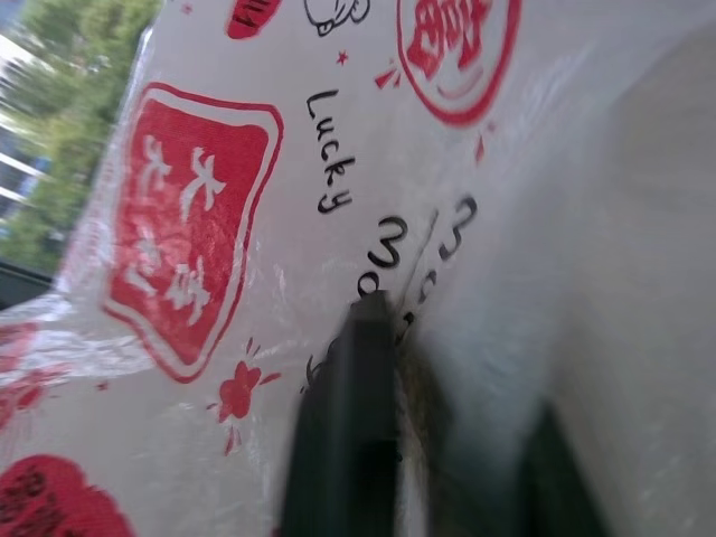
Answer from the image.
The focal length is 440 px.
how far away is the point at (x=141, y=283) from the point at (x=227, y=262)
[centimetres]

5.2 cm.

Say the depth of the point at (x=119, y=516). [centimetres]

12.3 cm.

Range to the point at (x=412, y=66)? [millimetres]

119 mm.

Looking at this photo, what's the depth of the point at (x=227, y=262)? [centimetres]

13.7 cm.

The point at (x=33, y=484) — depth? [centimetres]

13.3 cm.

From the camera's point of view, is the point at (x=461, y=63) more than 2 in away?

Yes.

